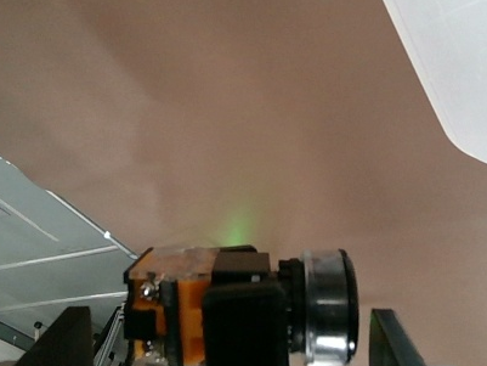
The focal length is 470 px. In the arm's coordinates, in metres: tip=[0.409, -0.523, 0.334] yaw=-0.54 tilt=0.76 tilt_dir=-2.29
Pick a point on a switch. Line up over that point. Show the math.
Switch: pixel (177, 309)
Where the gripper would land: (236, 307)
Gap right in the image ~ -0.024 m
Gap up in the image ~ -0.012 m
Image right, in the arm's axes = (cos(yaw), sin(yaw)) = (cos(-0.54), sin(-0.54)) = (0.858, -0.514)
Image up, in the arm's axes = (-sin(yaw), cos(yaw)) = (0.514, 0.858)
Move = gap right * image right + gap up * image up = -0.024 * (0.858, -0.514) + (-0.012) * (0.514, 0.858) = (-0.027, 0.002) m
Goal = tip + move = (0.409, -0.523) + (-0.027, 0.002) = (0.382, -0.521) m
Length of the move = sqrt((-0.027)**2 + 0.002**2) = 0.027 m
Already lined up (within 0.02 m)? 0.027 >= 0.02, so no
